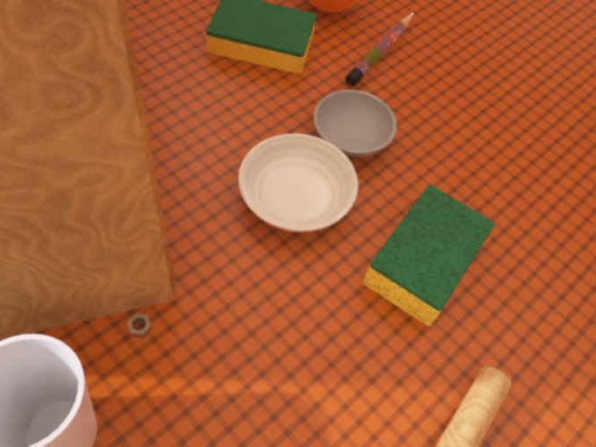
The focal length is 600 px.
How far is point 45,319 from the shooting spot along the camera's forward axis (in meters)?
0.447

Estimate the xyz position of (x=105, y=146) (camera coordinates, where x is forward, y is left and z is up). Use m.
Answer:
(0.311, 0.100, 0.040)

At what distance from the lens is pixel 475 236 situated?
499 millimetres

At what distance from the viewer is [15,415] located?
1.305ft

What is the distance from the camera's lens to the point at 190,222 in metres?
0.523

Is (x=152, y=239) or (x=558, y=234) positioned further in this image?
(x=558, y=234)

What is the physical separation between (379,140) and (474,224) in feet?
0.443

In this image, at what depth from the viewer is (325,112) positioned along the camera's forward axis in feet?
1.943

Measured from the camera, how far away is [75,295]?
430mm

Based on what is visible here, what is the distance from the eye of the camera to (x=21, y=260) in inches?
14.74

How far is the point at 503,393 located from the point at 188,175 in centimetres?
32.4

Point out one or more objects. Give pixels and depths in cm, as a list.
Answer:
- cup (25, 396): 40.1 cm
- nut (136, 320): 46.5 cm
- bowl (355, 122): 59.8 cm
- marker (377, 51): 64.3 cm

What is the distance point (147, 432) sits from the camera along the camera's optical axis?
42.6 cm

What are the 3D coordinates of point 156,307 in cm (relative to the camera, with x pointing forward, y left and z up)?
(47.8, 11.3, -6.7)

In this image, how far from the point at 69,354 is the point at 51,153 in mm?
123

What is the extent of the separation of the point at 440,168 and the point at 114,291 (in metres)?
0.325

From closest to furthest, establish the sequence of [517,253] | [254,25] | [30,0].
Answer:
[30,0], [517,253], [254,25]

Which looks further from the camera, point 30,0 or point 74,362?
point 74,362
